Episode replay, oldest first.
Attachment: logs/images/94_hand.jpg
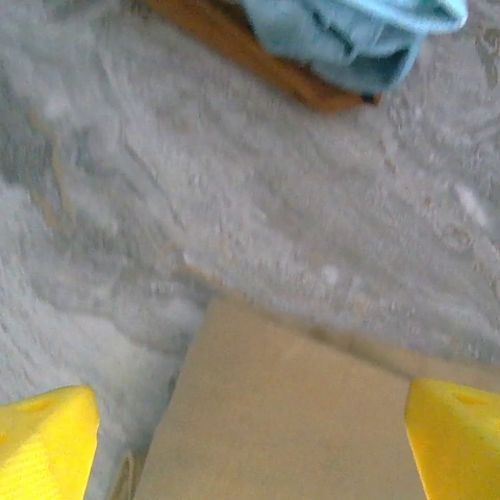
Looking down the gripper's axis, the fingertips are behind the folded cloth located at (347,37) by fifteen centimetres.
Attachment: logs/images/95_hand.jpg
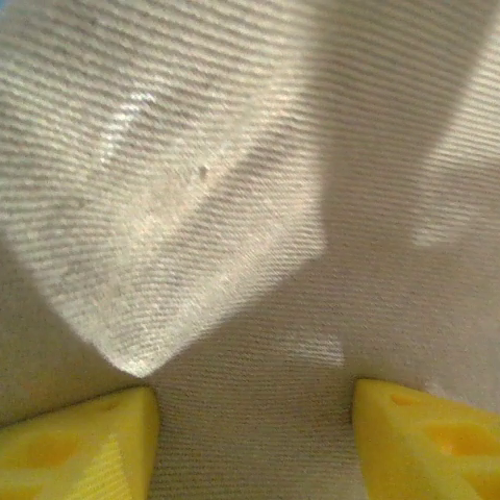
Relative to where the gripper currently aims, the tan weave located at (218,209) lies one centimetre to the left and five centimetres up.
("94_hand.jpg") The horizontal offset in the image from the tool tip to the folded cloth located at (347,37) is five centimetres to the right.
